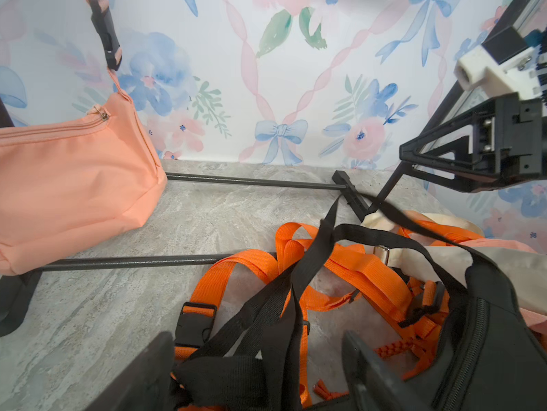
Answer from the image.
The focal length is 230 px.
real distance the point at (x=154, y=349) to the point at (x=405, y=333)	36 centimetres.
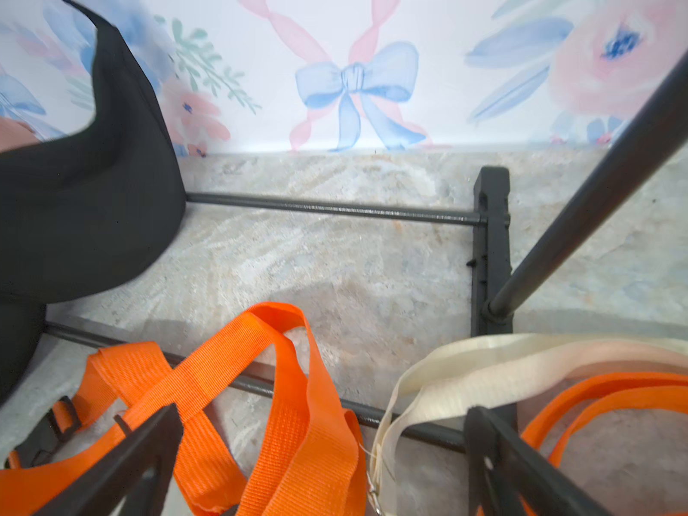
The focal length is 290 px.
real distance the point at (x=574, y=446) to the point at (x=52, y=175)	50 centimetres.
